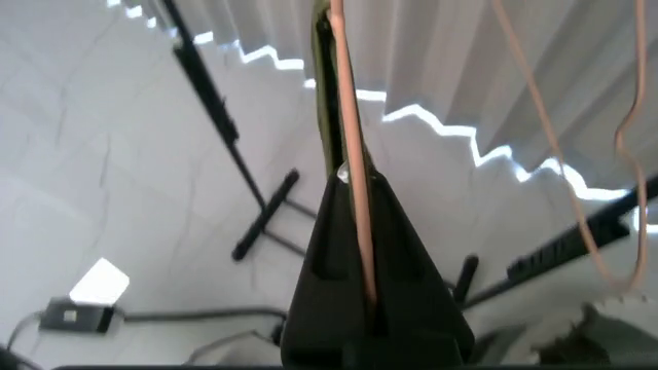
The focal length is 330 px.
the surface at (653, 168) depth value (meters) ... 1.03
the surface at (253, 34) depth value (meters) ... 1.56
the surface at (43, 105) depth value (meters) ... 1.58
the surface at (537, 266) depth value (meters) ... 0.55
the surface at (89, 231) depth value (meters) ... 1.26
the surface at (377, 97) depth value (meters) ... 1.46
